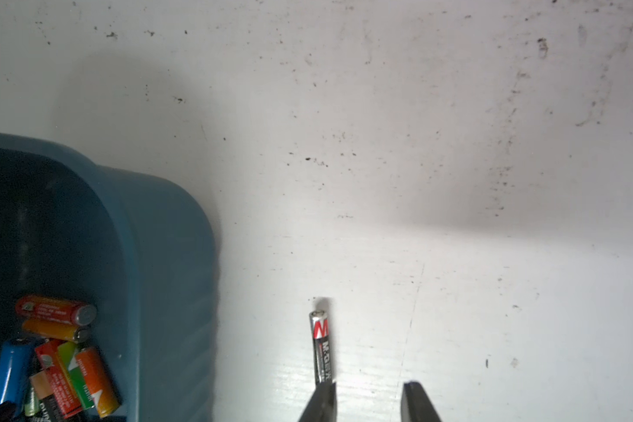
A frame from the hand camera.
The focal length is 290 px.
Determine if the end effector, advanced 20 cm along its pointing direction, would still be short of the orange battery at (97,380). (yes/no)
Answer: No.
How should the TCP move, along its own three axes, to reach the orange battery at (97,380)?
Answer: Left: 17.3 cm, down: 7.7 cm and forward: 6.5 cm.
